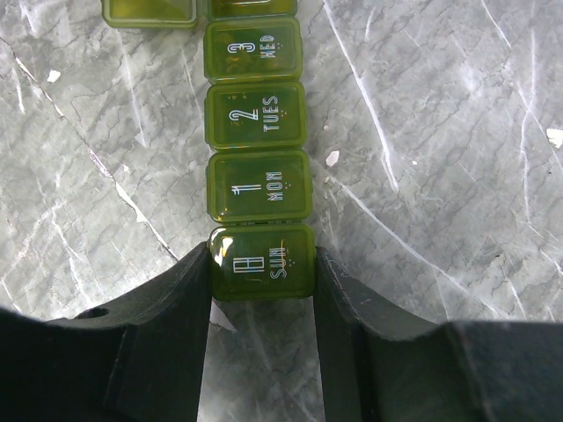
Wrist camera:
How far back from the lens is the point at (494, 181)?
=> 0.158 meters.
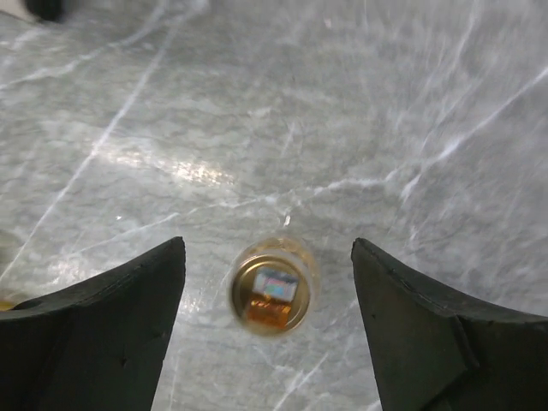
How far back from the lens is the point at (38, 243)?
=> 0.260 meters.
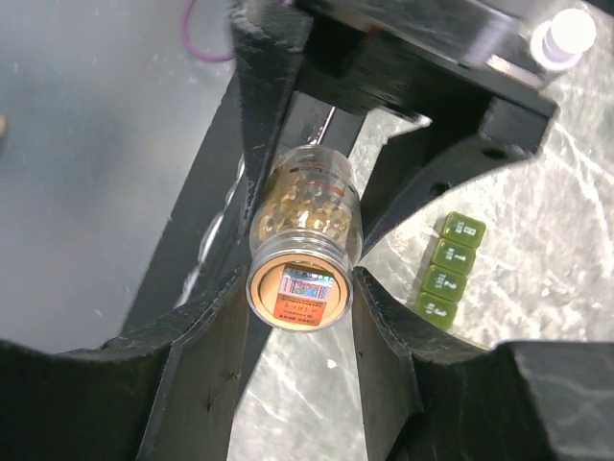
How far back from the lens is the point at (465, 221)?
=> 0.388 meters.
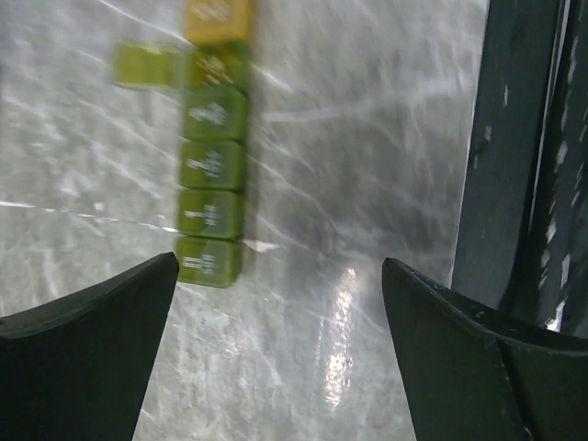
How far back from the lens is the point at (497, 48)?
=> 0.181 meters.
